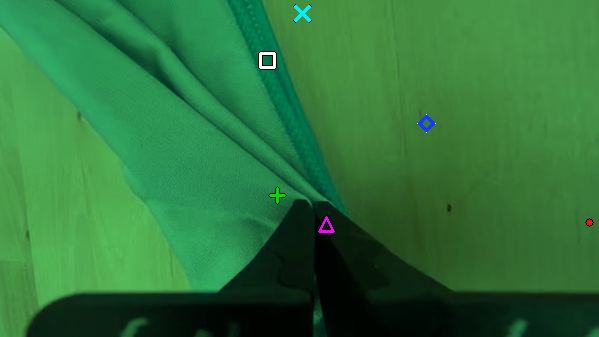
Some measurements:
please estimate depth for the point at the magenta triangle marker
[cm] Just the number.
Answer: 8.6
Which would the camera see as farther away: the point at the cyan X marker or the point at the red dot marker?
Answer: point at the cyan X marker
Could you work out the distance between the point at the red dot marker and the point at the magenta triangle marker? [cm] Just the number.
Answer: 6.4
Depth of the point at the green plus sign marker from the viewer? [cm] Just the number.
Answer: 11.6
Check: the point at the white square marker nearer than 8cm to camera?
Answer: No.
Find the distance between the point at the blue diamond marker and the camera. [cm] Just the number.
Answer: 10.1
